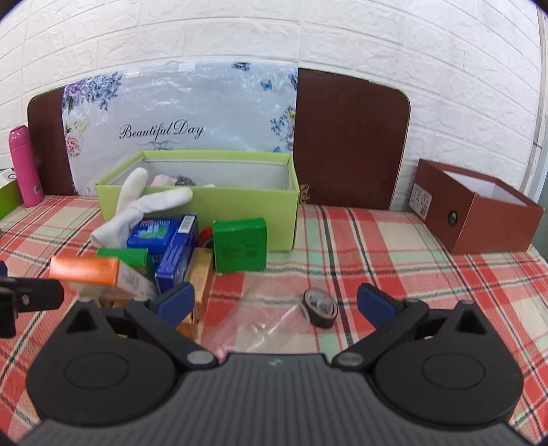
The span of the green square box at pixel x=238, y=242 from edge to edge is 59 millimetres.
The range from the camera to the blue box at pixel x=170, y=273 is 212 millimetres.
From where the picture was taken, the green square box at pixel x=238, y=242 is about 280 millimetres away.
